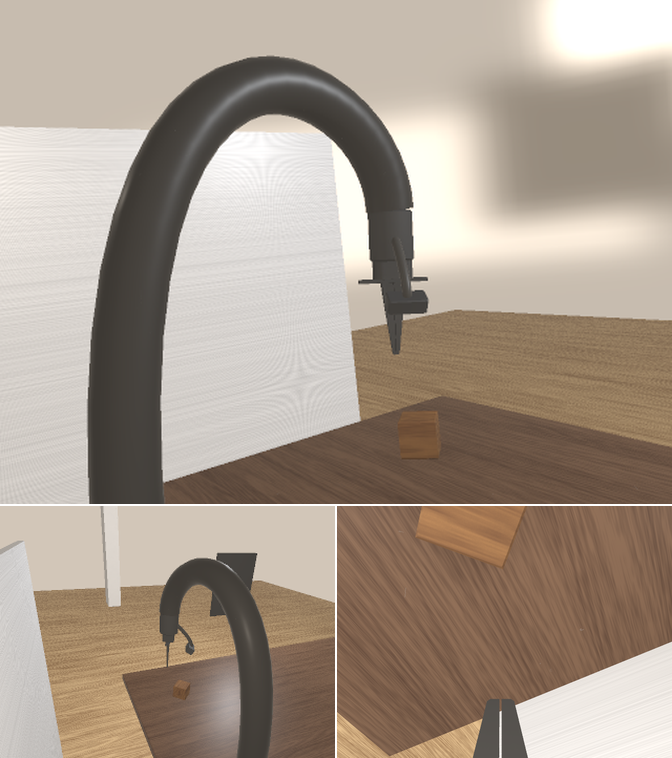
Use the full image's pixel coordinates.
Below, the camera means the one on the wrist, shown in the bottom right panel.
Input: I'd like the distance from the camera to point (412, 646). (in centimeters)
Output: 24.5
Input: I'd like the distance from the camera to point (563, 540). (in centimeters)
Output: 20.7
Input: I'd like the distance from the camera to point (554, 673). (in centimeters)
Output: 27.3
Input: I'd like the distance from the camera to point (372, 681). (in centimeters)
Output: 26.2
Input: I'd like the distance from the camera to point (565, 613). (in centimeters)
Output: 23.9
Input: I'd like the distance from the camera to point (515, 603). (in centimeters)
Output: 23.1
